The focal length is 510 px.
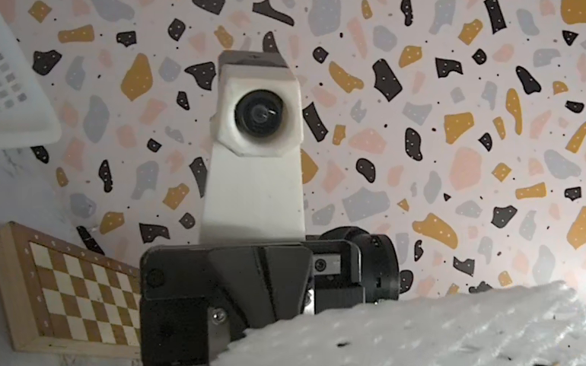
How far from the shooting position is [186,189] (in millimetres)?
772

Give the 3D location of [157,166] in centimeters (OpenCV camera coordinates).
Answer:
(-19.0, -1.8, 77.3)

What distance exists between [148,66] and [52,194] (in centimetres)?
20.9

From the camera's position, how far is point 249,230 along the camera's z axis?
0.235 m

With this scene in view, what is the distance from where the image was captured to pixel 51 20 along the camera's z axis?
0.773 m

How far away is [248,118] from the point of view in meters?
0.217

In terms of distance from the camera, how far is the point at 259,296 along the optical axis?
0.204 metres

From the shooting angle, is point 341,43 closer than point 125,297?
No

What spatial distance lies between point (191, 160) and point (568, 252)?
59.2 centimetres

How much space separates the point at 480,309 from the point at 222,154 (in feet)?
0.417

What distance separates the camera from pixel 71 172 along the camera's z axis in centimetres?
77.6

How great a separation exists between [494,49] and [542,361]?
72.4 centimetres

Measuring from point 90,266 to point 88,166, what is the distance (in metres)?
0.186

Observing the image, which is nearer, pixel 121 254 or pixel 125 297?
pixel 125 297

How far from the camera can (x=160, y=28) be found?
2.527 ft

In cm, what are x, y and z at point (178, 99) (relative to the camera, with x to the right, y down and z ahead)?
(-16.0, -10.8, 77.2)

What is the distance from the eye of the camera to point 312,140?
769 mm

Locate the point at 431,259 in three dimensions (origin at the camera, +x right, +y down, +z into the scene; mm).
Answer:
(215, 113, 763)

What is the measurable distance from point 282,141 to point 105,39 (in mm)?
631

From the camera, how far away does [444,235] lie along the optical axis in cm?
76.4
